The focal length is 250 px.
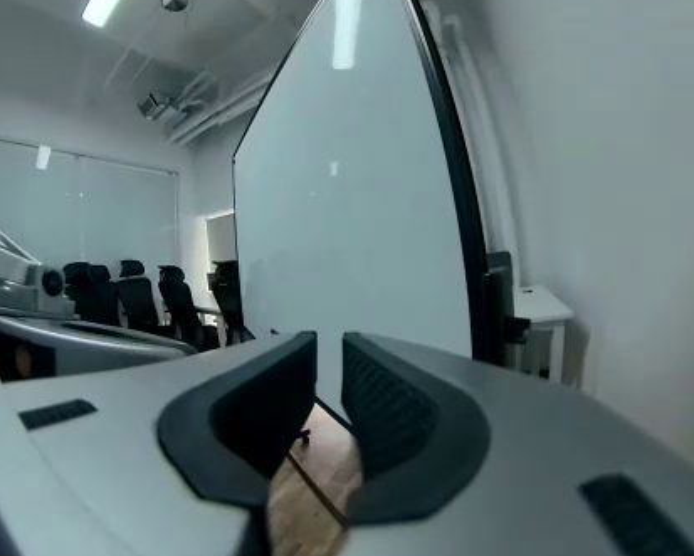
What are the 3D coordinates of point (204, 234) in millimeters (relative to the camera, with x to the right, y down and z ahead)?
(-1744, -472, 2794)

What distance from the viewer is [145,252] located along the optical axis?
2348mm

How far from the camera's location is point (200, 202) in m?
2.723

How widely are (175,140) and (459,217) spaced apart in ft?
11.387

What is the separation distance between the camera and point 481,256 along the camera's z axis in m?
0.247

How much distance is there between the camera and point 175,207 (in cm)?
260.2

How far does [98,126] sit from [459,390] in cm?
347.9

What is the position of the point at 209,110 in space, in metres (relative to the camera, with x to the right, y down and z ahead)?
(-1.496, -1.751, 2.084)

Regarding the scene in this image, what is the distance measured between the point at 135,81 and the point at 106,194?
138.2cm

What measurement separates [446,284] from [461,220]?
0.077 meters

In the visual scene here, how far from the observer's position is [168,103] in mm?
1981

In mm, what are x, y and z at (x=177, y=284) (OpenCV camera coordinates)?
(-1401, 117, 1890)

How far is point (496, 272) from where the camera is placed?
249mm

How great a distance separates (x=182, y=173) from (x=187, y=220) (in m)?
0.615

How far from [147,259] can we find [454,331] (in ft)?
10.284

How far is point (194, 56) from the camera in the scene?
166.4 cm

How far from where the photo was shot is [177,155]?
2.505m

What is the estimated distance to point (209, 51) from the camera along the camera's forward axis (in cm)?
166.4
